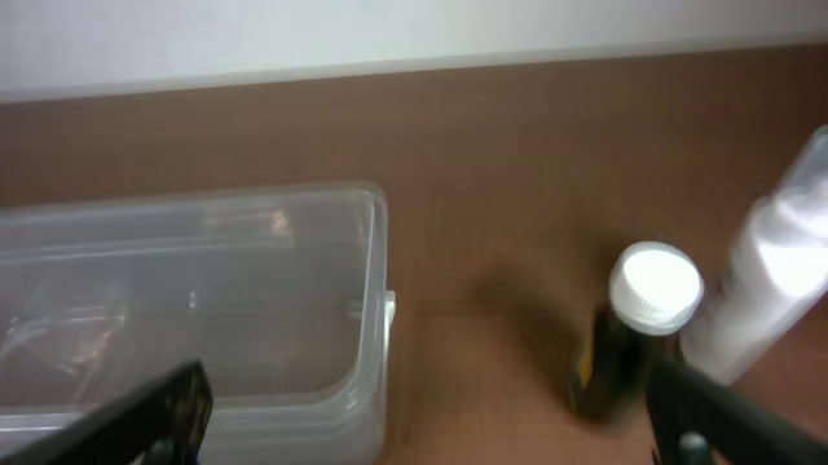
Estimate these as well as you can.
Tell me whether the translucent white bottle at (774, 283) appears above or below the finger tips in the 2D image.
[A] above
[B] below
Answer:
A
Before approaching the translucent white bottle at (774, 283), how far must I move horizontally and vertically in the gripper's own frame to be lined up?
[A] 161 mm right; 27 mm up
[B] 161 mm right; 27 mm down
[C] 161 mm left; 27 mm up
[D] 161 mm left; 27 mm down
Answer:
B
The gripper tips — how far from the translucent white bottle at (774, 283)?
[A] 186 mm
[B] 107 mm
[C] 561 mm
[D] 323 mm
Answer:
A
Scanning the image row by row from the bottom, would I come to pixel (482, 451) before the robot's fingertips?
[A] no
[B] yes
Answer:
B
